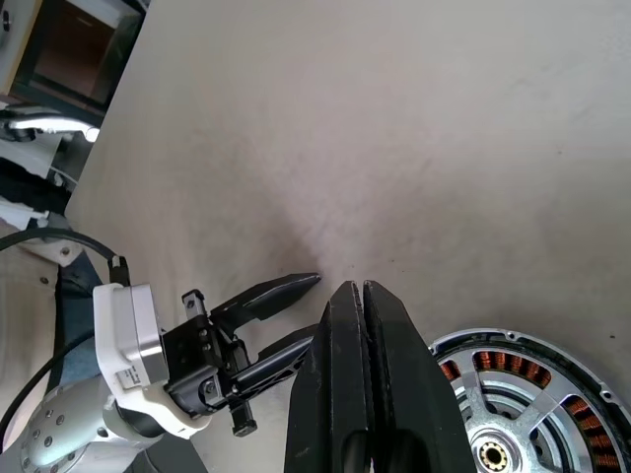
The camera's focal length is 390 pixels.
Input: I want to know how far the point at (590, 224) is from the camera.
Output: 15.9 centimetres
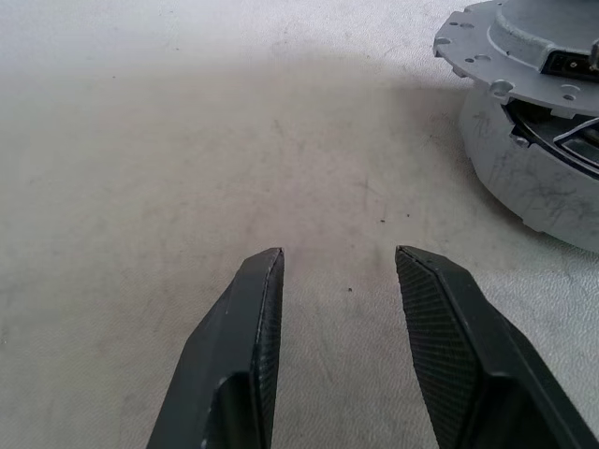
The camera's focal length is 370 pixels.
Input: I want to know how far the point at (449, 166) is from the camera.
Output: 13.3 centimetres
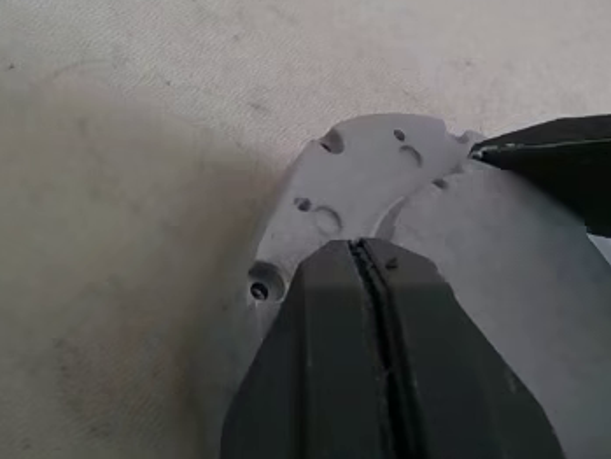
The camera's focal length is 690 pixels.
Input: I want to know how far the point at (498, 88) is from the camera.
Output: 20.5 centimetres
